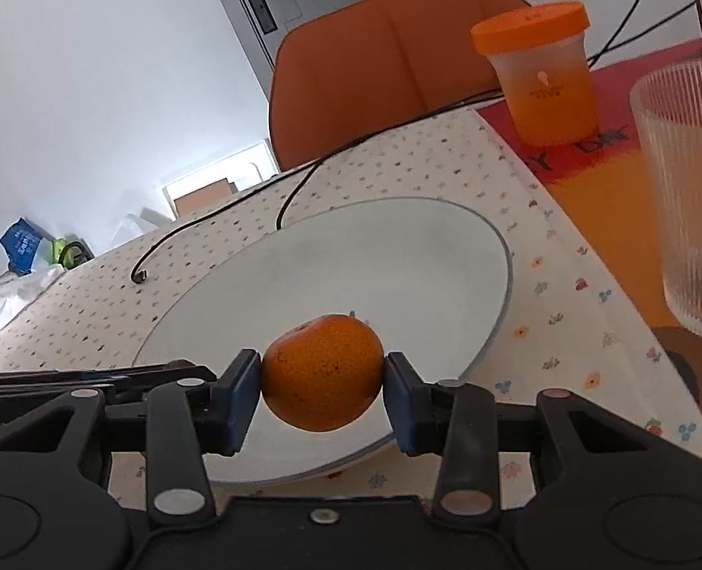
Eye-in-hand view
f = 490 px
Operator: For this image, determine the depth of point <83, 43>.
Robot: 150 centimeters
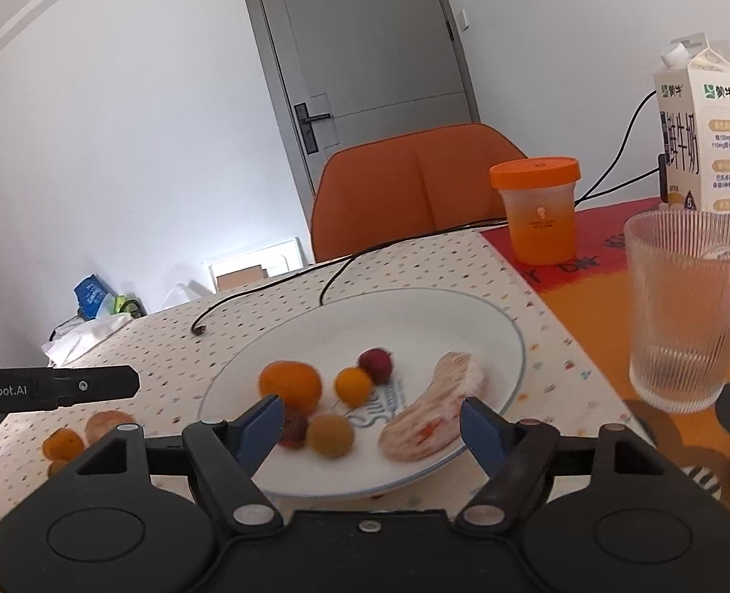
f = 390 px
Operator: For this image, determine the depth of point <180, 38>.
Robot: 141 centimeters
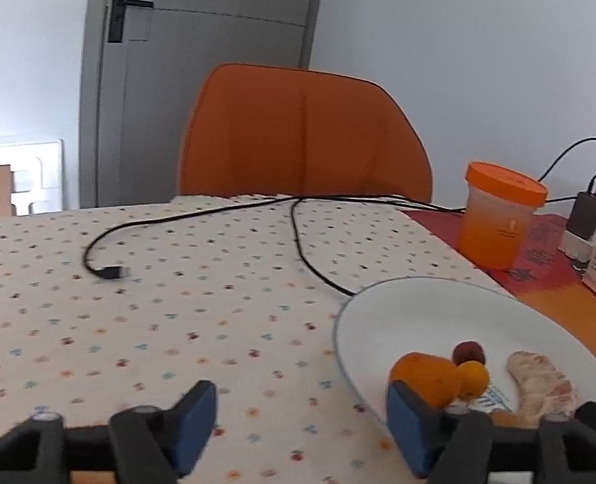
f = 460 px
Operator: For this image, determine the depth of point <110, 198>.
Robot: 166 centimeters
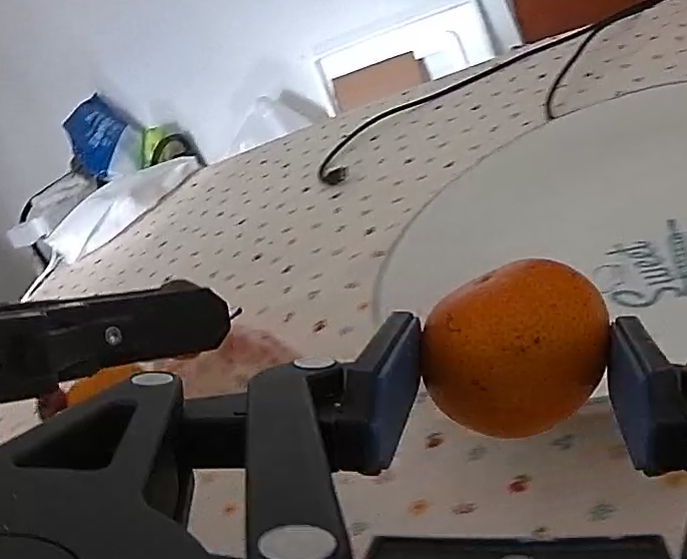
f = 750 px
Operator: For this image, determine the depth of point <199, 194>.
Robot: 69 centimeters
